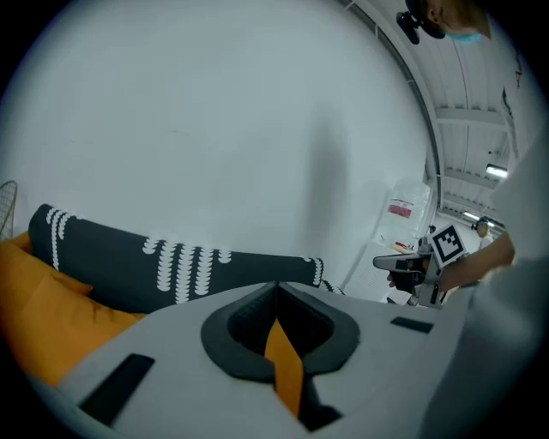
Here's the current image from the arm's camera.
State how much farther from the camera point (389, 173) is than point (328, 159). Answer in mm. 243
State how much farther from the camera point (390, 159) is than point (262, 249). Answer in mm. 207
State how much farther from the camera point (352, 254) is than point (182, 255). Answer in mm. 468
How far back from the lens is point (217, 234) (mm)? 462
